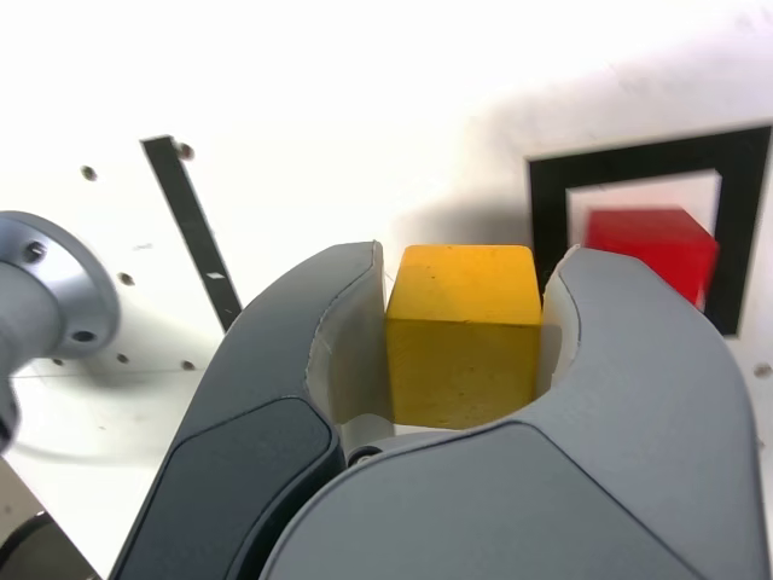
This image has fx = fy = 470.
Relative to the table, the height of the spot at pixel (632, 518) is 0.187 m.
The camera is 0.223 m above the table.
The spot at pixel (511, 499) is 0.186 m above the table.
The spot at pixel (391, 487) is 0.186 m above the table.
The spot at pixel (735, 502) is 0.184 m above the table.
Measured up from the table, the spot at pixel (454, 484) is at 0.185 m.
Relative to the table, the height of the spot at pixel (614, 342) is 0.157 m.
